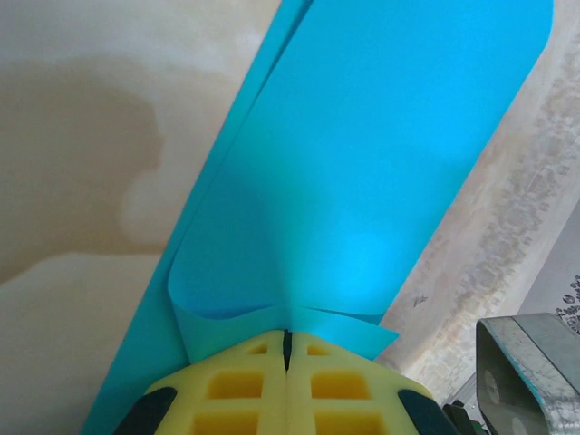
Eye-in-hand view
Prompt: Estimate how far from the lens the spot at pixel column 495, row 184 is. In meters, please. Answer in JSON.
Response: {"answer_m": 0.171}

Prompt: Which sits further from the lens, the spot at pixel column 114, row 129 or the spot at pixel column 484, row 155? Answer in JSON.
Response: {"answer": "spot at pixel column 484, row 155"}

Prompt: Range to the spot at pixel column 199, row 285, in meters? Answer in JSON.
Response: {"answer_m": 0.069}

Prompt: Need depth of the spot at pixel column 373, row 409 from the camera. In meters, please. Answer in JSON.
Response: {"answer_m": 0.058}

Prompt: Report the depth value at the spot at pixel column 346, row 166. In meters, please. Answer in JSON.
Response: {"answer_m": 0.084}

Prompt: Distance of the spot at pixel column 101, row 35 from the lens, in meters? Answer in JSON.
Response: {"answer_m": 0.041}

Prompt: What is the direct line distance between the spot at pixel column 346, row 166 and the spot at pixel column 101, row 35, in meters? Answer in JSON.
Response: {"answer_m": 0.057}

